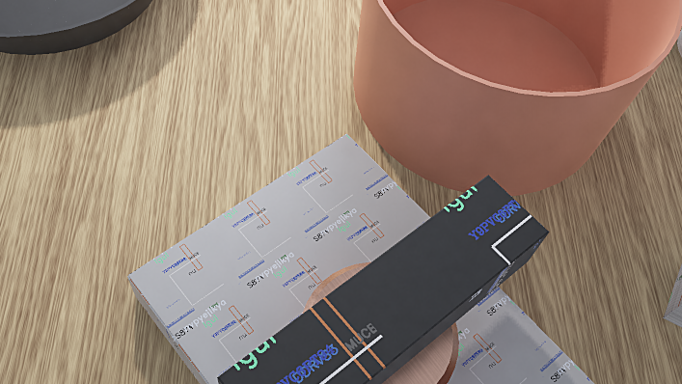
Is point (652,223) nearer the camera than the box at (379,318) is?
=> Nope.
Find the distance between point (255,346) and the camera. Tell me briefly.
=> 15.7 in.
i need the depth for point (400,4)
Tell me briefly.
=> It's about 22.7 in away.
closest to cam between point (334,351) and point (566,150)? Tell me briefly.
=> Going with point (334,351).
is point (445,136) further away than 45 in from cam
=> Nope.
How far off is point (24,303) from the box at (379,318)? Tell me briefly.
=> Somewhere around 9.2 in.
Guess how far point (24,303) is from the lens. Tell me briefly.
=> Point (24,303) sits about 17.1 in away.
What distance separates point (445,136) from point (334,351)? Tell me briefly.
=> It comes to 7.2 in.
